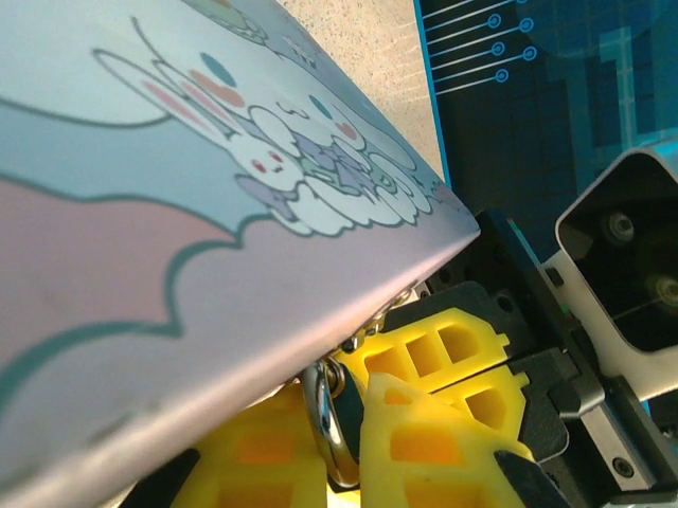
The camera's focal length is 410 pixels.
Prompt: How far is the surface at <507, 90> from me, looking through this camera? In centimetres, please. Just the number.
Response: 58.9

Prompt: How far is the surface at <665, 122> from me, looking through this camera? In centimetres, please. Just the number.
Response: 51.9

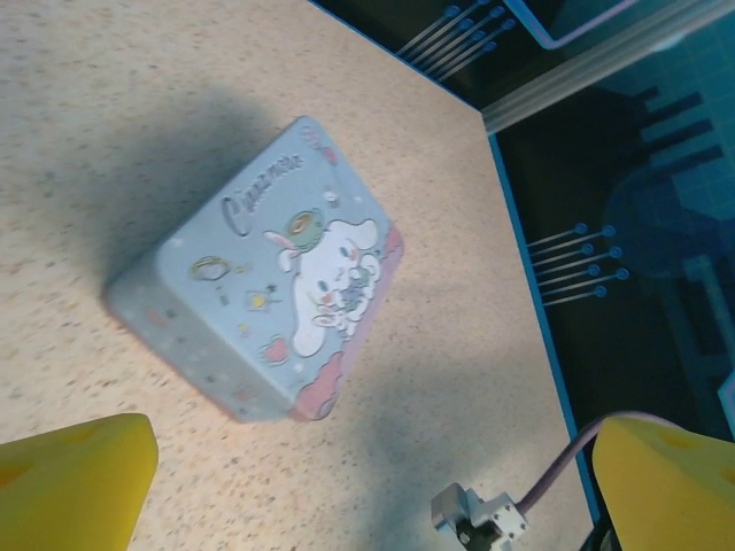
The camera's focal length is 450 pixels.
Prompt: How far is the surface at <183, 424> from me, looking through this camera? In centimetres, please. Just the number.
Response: 26.5

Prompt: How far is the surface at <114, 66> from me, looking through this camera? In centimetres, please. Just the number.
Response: 29.7

